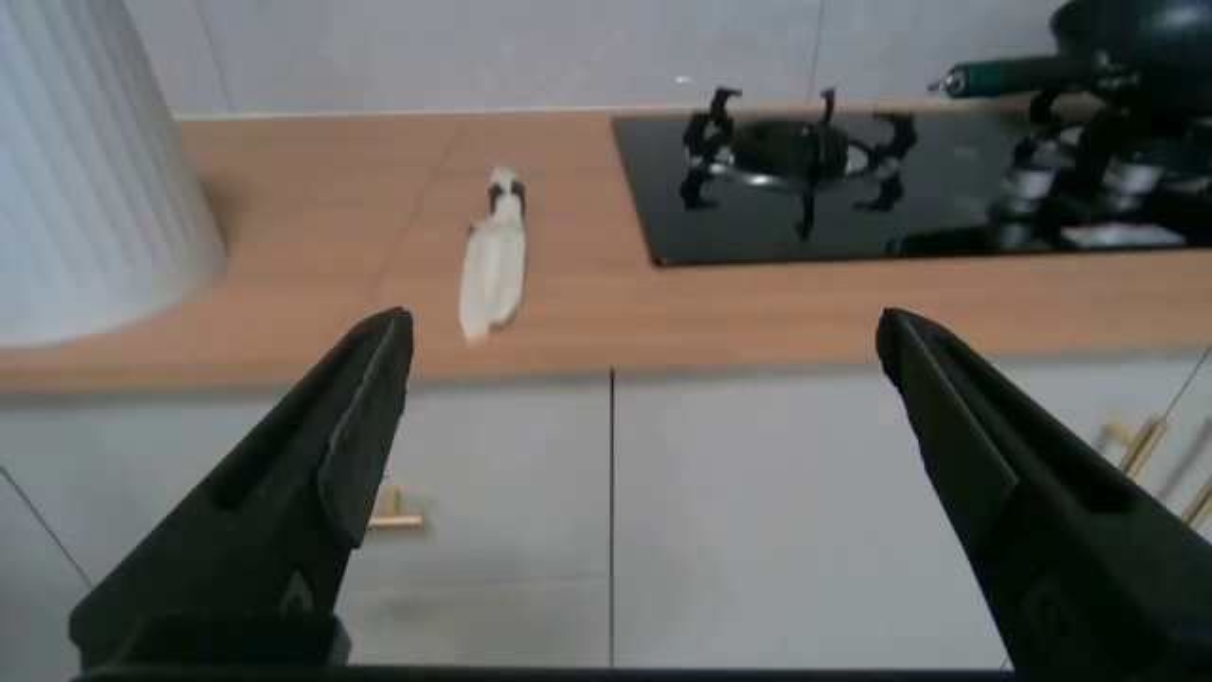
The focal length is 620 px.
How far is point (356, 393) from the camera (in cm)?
10.1
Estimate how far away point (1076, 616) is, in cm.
7.3
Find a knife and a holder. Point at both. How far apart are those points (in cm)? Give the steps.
Knife: pixel (493, 275), depth ≈ 36.4 cm
Holder: pixel (86, 171), depth ≈ 34.3 cm
Difference in the image plane ≈ 23.4 cm
Depth difference = 36.4 - 34.3 = 2.1 cm
Straight-line distance = √(difference in the image plane² + depth difference²) = √(23.4² + 2.1²) = 23.5 cm
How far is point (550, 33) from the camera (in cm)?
80.0
